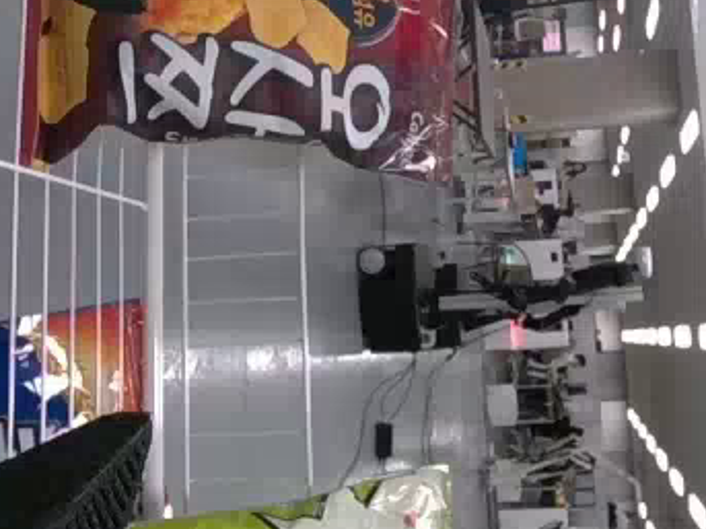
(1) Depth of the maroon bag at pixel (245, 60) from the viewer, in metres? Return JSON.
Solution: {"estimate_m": 0.436}
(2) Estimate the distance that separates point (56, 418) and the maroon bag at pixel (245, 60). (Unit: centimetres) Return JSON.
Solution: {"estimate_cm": 22.6}
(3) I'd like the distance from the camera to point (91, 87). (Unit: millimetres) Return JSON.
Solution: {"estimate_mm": 421}
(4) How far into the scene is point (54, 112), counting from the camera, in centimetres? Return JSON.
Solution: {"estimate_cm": 42.7}
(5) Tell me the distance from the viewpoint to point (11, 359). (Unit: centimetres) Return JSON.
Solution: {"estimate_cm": 46.8}
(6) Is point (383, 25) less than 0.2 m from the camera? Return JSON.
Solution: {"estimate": false}
